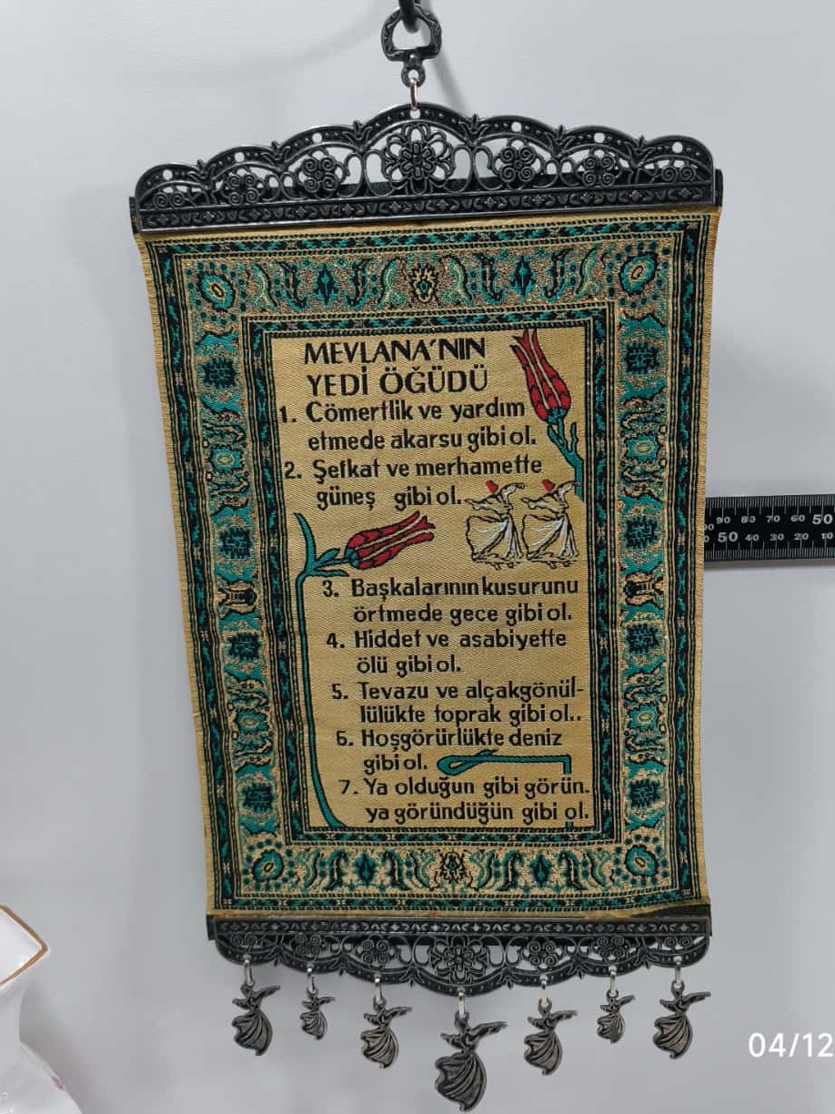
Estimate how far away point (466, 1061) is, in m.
0.388
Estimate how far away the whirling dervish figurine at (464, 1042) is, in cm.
39.0
